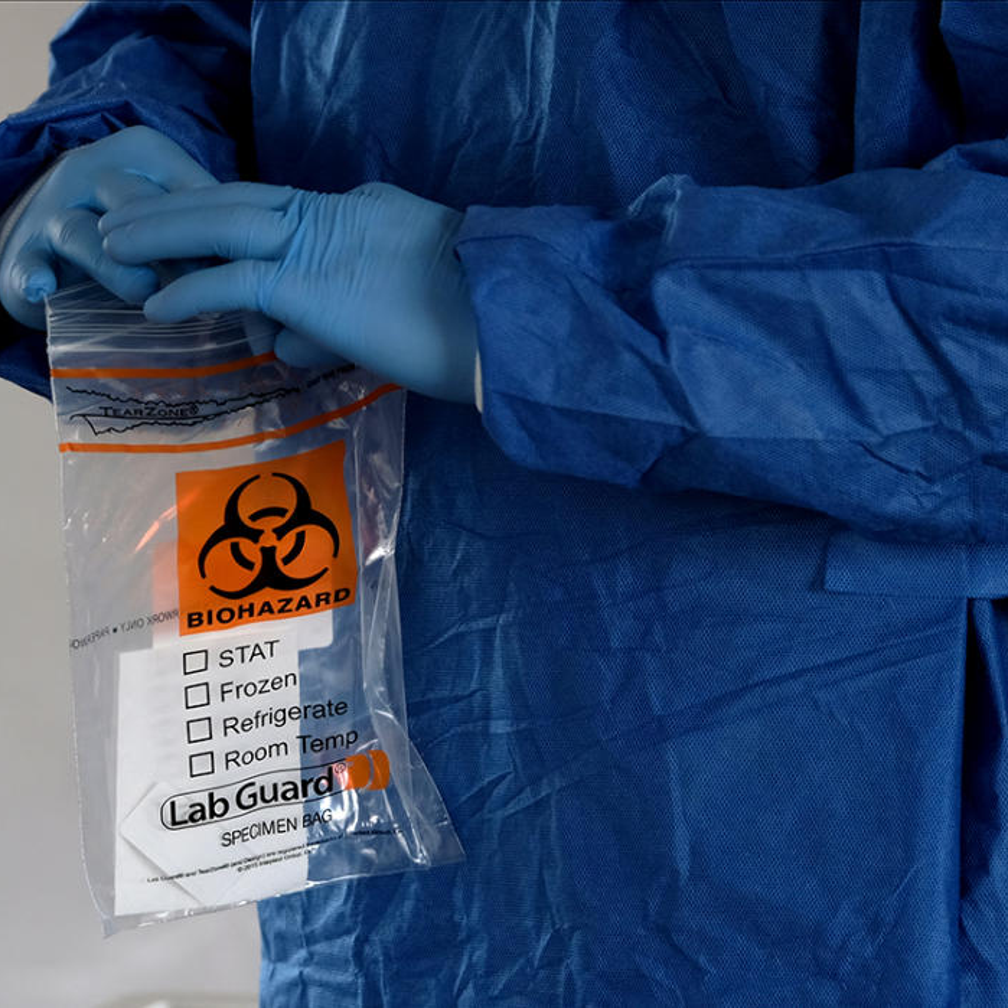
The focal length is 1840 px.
How far from the orange biohazard label located at (264,541) is the clear plastic bag located at (231,617)?
~3.6 cm
depth of the orange biohazard label
~79.1 cm
How far is the clear plastic bag located at (231,617) from me, looking through this camera?
~78.3 cm
Report the point-to-point distance between point (666,723) and the blue latex glove located at (319,273).
~23.4 cm
